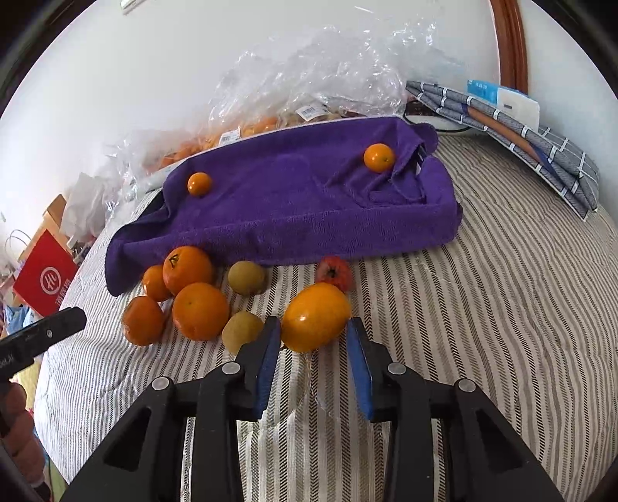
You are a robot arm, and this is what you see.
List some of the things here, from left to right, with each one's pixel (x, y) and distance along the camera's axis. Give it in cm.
- orange citrus fruit: [143, 319]; 14.7 cm
- orange citrus fruit: [153, 283]; 16.5 cm
- orange citrus fruit: [184, 266]; 15.6 cm
- orange citrus fruit: [199, 184]; 26.8 cm
- orange citrus fruit: [200, 311]; 13.4 cm
- orange citrus fruit: [205, 143]; 40.8 cm
- brown kiwi fruit: [243, 327]; 12.5 cm
- brown kiwi fruit: [245, 278]; 15.7 cm
- orange citrus fruit: [267, 124]; 36.4 cm
- purple towel: [304, 194]; 22.4 cm
- orange citrus fruit: [316, 316]; 11.0 cm
- red apple: [334, 270]; 14.4 cm
- clear plastic bag: [337, 74]; 30.8 cm
- orange citrus fruit: [379, 158]; 20.5 cm

